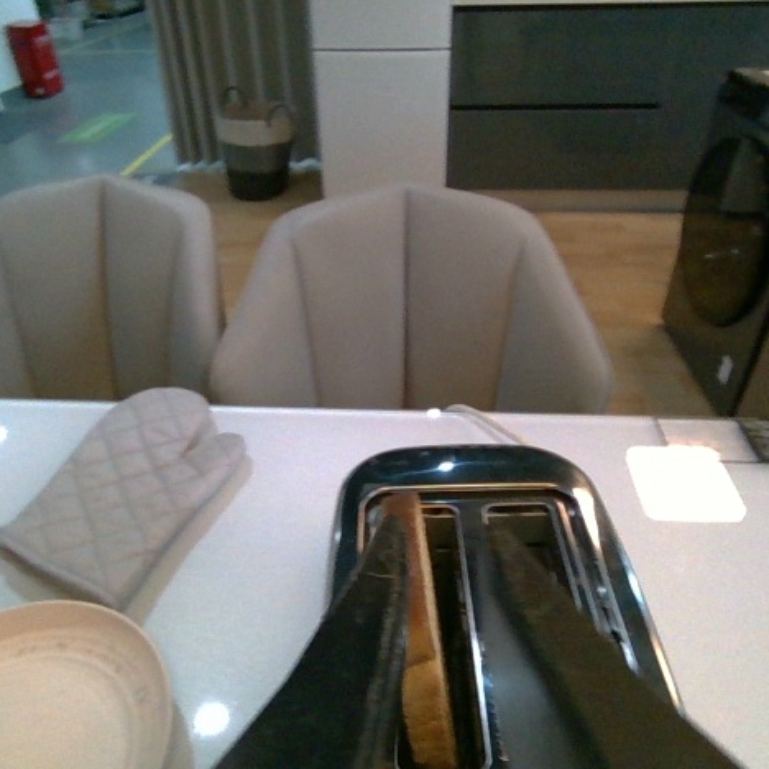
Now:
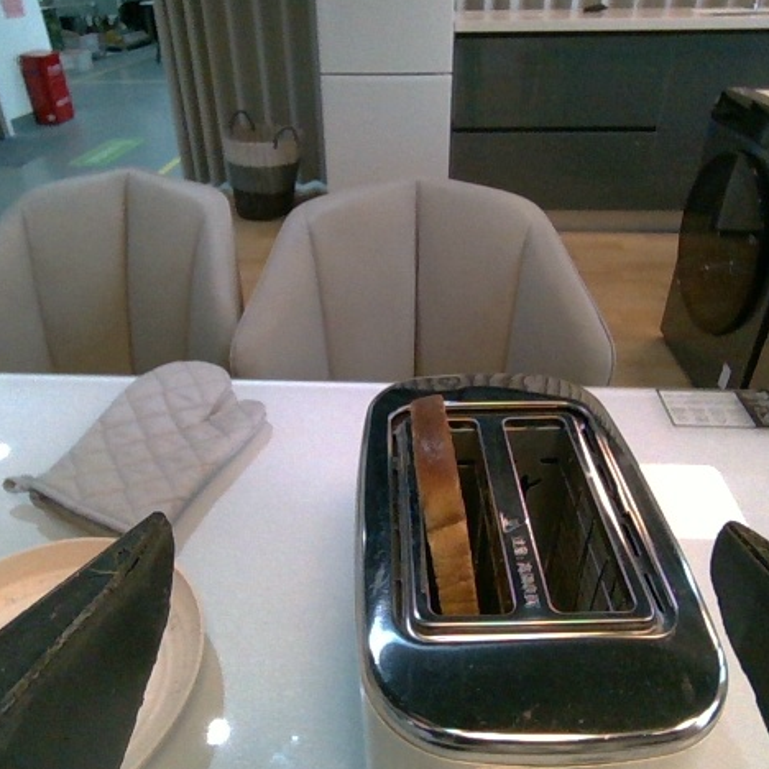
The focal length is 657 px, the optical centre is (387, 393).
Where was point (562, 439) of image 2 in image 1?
[548, 527]
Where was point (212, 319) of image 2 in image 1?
[193, 333]
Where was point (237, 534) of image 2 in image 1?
[212, 589]
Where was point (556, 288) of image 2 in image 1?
[551, 305]
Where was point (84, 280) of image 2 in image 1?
[60, 291]
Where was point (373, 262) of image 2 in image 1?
[360, 275]
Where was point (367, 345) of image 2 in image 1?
[354, 362]
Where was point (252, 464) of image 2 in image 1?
[229, 505]
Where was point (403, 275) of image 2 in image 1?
[391, 288]
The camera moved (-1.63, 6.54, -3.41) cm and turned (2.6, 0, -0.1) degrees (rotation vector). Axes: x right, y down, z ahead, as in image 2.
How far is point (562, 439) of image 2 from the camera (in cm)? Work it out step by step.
Same point in image 1: (548, 527)
Lens distortion: small
Without the rotation = (548, 527) rotated by (-2.6, 0, 0.1) degrees = (549, 559)
Disparity in y = 559 - 439 = 120 px
Pixels from centre = 559 - 393 = 166 px
Depth = (focal length · move down - pixels from centre · move ahead) / disparity = (657 · 6.54 - 166 · (-3.41)) / 120 = (4296.78 - (-566.06)) / 120 = 4862.84 / 120 = 40.5 cm
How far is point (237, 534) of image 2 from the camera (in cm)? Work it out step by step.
Same point in image 1: (212, 589)
Lens distortion: small
Without the rotation = (212, 589) rotated by (-2.6, 0, 0.1) degrees = (209, 622)
Disparity in y = 622 - 534 = 88 px
Pixels from centre = 622 - 393 = 229 px
Depth = (focal length · move down - pixels from centre · move ahead) / disparity = (657 · 6.54 - 229 · (-3.41)) / 88 = (4296.78 - (-780.89)) / 88 = 5077.67 / 88 = 57.7 cm
